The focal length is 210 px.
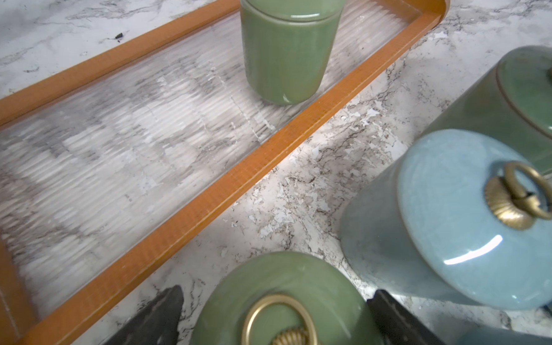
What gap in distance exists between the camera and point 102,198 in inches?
6.42

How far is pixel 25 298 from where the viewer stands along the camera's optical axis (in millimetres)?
130

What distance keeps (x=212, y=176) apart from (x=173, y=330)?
0.360ft

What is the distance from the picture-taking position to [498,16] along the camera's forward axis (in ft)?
1.054

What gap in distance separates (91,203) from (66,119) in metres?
0.086

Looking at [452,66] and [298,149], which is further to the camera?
[452,66]

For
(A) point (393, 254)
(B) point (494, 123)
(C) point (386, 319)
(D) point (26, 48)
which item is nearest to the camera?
(C) point (386, 319)

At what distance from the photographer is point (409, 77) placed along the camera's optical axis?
0.251 m

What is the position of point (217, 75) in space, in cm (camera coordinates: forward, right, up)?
(22.4, -6.2, 9.6)

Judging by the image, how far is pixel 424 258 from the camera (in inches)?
3.45

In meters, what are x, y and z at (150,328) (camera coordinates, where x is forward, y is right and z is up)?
(0.069, -0.042, -0.049)

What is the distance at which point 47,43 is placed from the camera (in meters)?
0.223

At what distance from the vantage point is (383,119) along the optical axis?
22.2cm

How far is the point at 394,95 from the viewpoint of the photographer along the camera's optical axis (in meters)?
0.237

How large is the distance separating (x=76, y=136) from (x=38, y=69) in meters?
0.096

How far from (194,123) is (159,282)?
127 millimetres

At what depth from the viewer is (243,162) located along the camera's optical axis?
16.9cm

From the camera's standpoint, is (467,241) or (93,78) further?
(93,78)

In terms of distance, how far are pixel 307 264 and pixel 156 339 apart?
61 millimetres

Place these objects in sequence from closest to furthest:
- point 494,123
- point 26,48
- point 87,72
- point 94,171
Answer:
1. point 494,123
2. point 94,171
3. point 87,72
4. point 26,48

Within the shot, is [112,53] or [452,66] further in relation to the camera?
[452,66]

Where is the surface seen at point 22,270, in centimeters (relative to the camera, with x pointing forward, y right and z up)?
(13.9, -17.3, -6.3)
